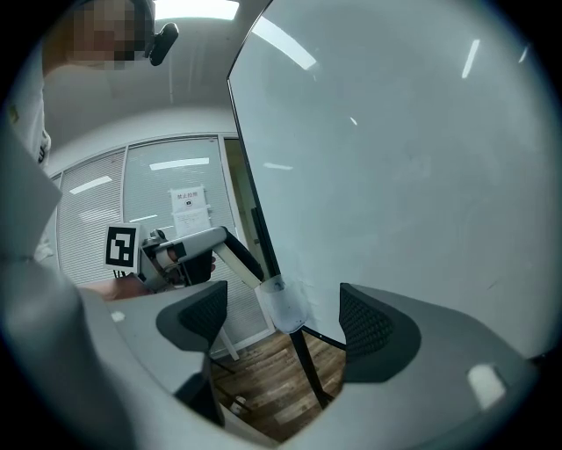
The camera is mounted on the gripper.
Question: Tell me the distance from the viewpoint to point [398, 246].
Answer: I'd estimate 18.4 cm.

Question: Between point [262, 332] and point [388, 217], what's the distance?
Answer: 168.0 cm

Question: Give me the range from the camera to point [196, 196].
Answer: Around 122.4 cm.

